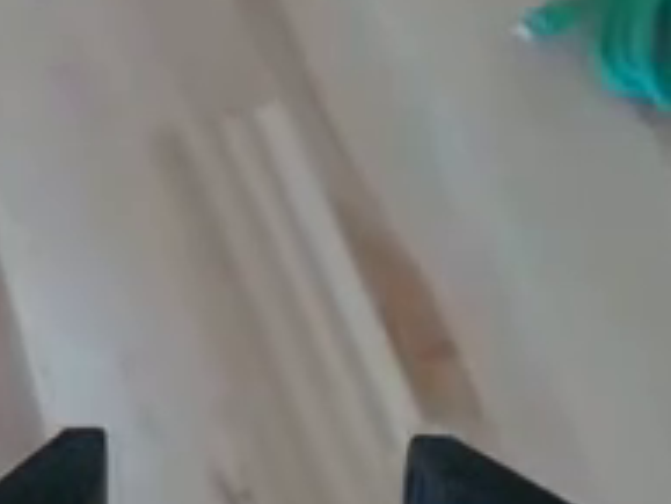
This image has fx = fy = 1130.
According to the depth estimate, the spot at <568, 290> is 31 centimeters from the camera.
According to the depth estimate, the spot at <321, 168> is 32 centimeters from the camera.
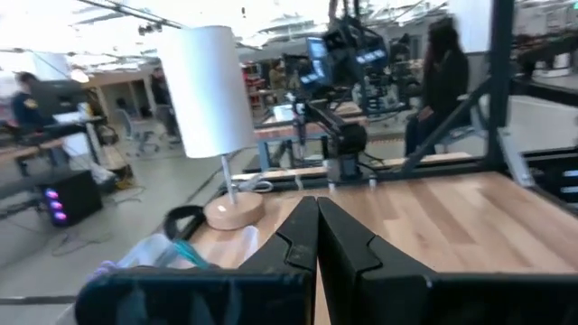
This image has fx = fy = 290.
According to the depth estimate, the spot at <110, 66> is 482 centimeters from the camera.
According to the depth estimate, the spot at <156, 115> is 542 centimeters from the camera.
